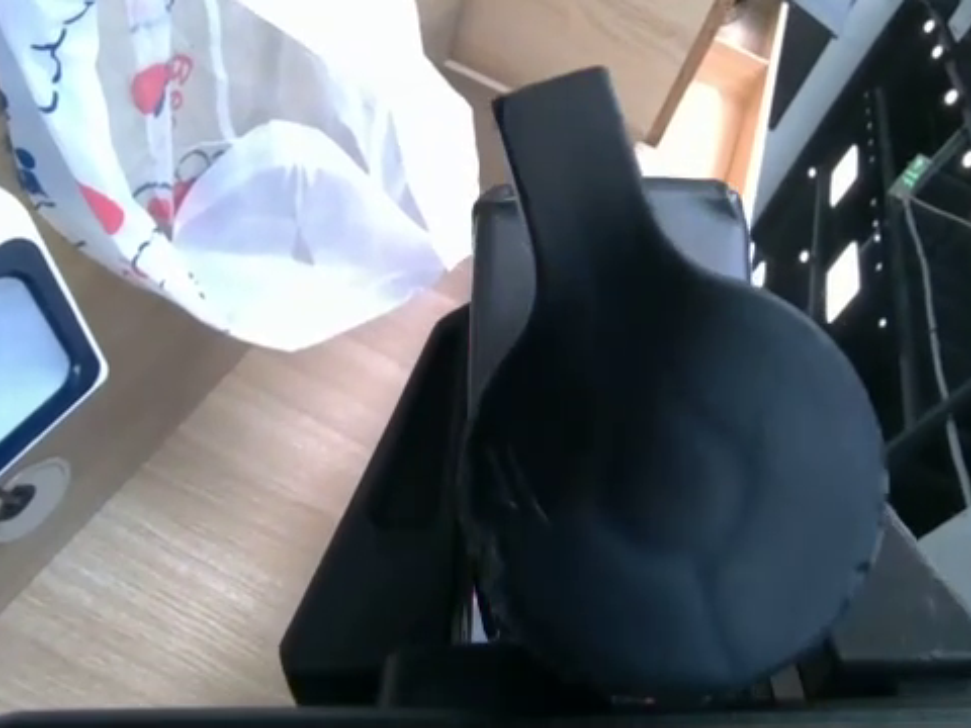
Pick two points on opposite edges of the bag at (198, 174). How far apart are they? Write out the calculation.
True size ≈ 23.6 cm
Edges: (19, 174), (476, 174)
Size in pixels = 476 - 19 = 457 px
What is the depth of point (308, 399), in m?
0.600
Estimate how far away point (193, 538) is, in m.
0.497
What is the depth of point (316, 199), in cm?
47.8
